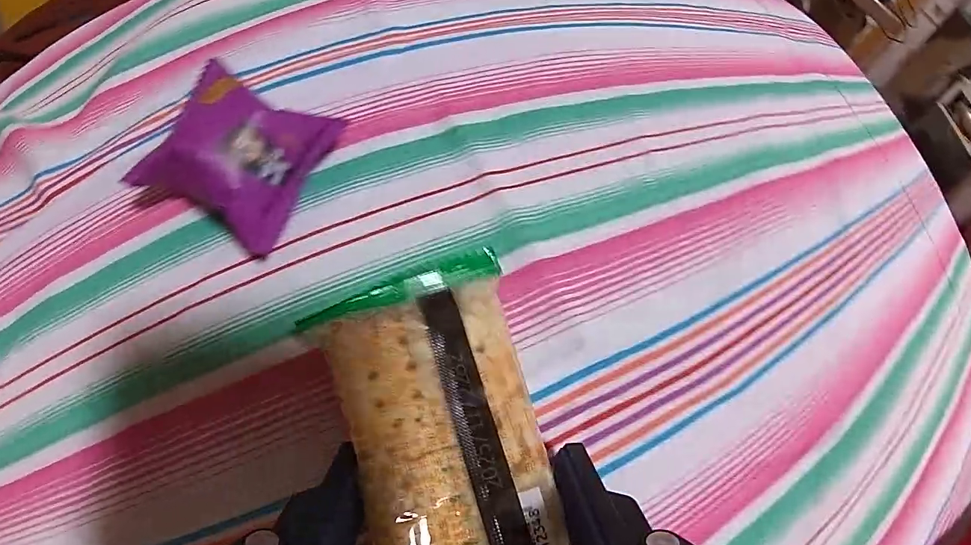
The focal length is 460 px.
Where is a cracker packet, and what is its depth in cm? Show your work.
Pixel: (461, 501)
Opposite edges: (362, 492), (543, 444)
Size in pixels = sqrt((543 - 362)^2 + (492 - 444)^2) = 187 px
Real size ≈ 4.5 cm
Depth = focal length * real size / size in pixels = 460 * 4.5 / 187 = 11.1 cm
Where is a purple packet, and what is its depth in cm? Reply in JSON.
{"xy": [241, 157], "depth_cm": 12.5}
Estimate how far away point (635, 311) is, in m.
0.15
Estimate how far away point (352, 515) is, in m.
0.10
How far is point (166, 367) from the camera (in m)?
0.13
